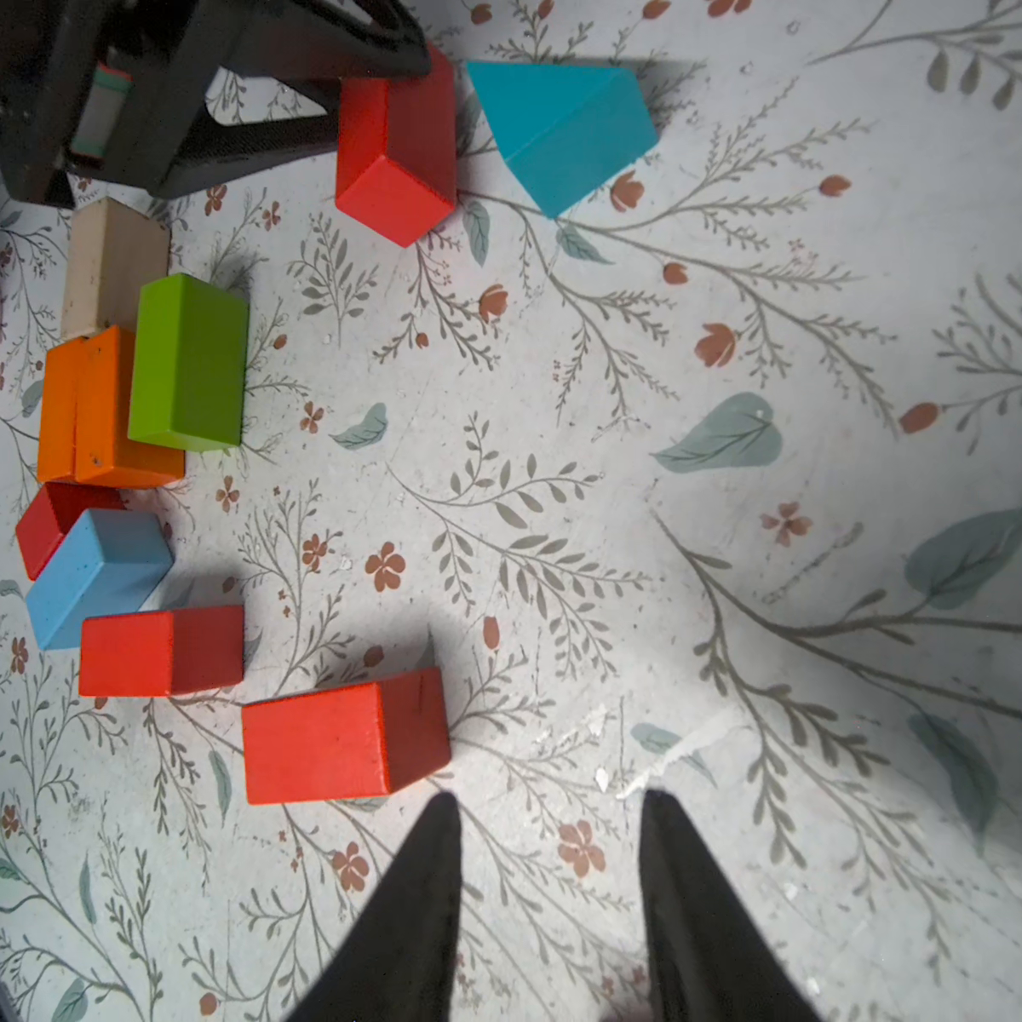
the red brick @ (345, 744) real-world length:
6.5cm
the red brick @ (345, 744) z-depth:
16.6cm
